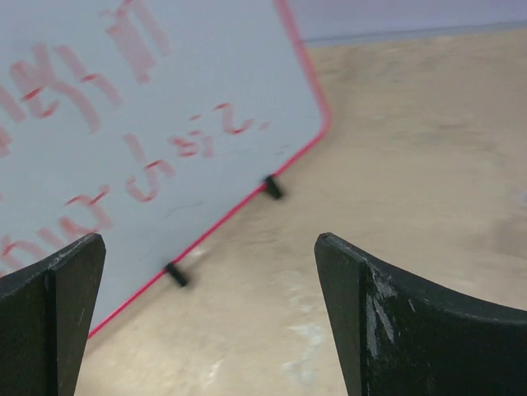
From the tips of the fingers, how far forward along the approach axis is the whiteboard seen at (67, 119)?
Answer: Looks like 17.7cm.
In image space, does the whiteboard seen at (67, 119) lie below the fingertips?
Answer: No.
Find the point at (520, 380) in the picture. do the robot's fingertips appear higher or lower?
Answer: In the picture, the robot's fingertips appear higher than the point at (520, 380).
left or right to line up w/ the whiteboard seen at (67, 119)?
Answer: Left, no doubt.
